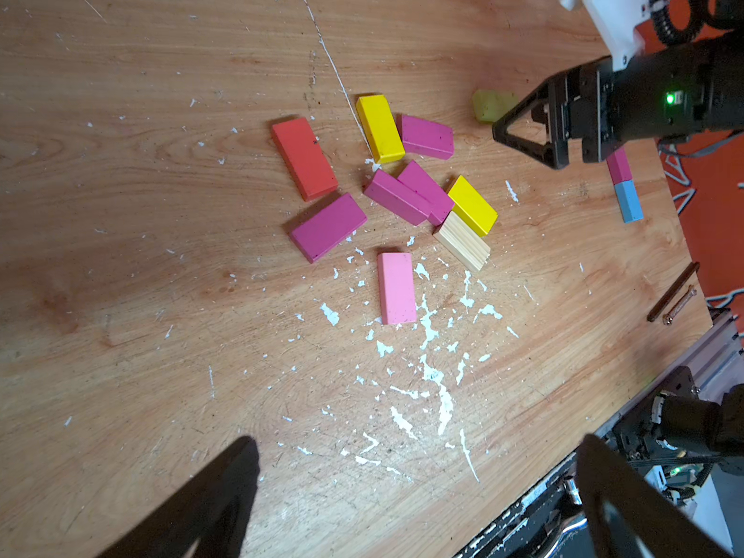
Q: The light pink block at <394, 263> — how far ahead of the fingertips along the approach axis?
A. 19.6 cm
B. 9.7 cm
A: A
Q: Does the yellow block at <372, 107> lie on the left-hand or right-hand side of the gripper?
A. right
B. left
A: B
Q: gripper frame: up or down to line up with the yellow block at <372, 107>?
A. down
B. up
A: B
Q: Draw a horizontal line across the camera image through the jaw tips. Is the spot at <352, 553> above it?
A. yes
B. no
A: B
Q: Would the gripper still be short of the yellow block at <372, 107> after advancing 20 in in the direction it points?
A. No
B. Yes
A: A
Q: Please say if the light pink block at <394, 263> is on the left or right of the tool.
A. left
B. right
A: A
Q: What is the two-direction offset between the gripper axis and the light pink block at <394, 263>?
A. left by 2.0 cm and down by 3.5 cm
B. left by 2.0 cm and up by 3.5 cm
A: A
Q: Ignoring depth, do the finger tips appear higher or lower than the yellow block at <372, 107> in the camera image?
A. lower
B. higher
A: A
